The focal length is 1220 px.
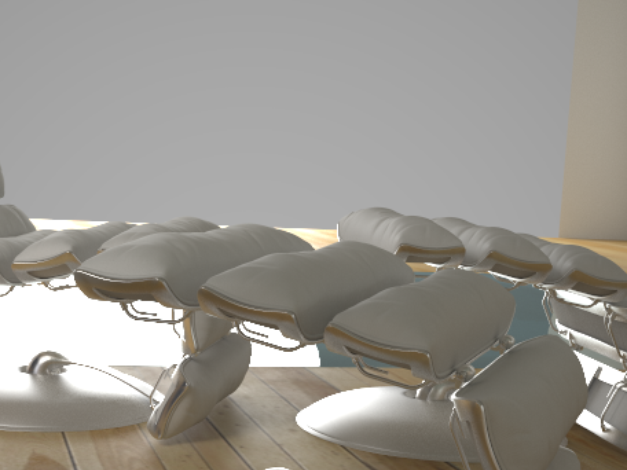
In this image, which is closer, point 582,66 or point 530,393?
point 530,393

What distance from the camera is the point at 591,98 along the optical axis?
349 inches

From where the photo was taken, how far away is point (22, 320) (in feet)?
11.7

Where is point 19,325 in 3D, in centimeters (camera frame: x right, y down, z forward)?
(-85, 26, 349)

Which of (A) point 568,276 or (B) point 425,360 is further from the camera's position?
(A) point 568,276

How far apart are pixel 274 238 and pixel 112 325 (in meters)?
1.88

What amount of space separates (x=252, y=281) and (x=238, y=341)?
4.14 feet

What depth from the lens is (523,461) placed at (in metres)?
1.31

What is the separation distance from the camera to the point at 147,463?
208cm

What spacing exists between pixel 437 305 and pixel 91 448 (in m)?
0.95

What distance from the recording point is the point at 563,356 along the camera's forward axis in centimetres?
167

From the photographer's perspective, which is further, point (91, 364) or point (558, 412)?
point (91, 364)

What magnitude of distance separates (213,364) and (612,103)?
703 cm

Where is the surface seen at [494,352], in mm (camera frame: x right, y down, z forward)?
(517, 339, 3514)

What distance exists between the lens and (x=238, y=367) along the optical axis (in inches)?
100.0

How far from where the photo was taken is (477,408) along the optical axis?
1.31 meters

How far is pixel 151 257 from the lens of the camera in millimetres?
1451

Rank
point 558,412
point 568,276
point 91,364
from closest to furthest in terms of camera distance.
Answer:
point 558,412
point 568,276
point 91,364

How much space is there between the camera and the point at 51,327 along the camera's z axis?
11.4 feet

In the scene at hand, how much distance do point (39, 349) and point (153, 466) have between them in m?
1.14

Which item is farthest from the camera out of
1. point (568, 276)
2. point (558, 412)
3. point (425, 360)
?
point (568, 276)

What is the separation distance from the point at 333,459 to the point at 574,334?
73cm

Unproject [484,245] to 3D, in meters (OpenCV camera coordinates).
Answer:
(0.31, 0.02, 2.24)
